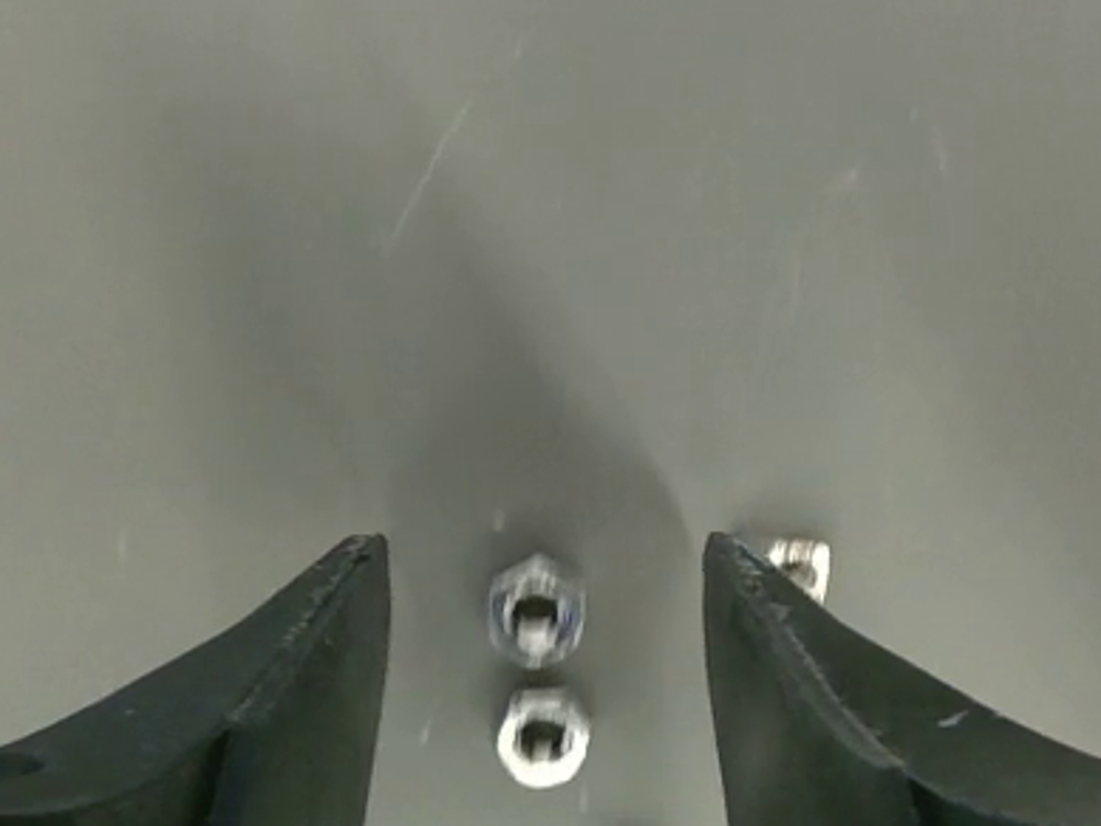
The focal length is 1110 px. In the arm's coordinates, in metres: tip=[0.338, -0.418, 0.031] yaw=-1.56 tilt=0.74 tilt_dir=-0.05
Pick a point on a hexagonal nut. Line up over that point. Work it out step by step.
Hexagonal nut: pixel (536, 595)
Where the gripper would land: (539, 544)
Offset right in the image ≈ 0.000 m
Offset up in the image ≈ -0.007 m
Image right, in the arm's axes = (cos(yaw), sin(yaw)) = (cos(-1.56), sin(-1.56)) = (0.011, -1.000)
Image up, in the arm's axes = (-sin(yaw), cos(yaw)) = (1.000, 0.011)
Move = offset right × image right + offset up × image up = 0.000 × (0.011, -1.000) + (-0.007) × (1.000, 0.011) = (-0.007, 0.000) m
Target = tip + move = (0.338, -0.418) + (-0.007, 0.000) = (0.331, -0.418) m
Distance to move = √((-0.007)² + 0.000²) = 0.007 m
Lined up to begin with (within 0.02 m)? 0.007 < 0.02, so yes
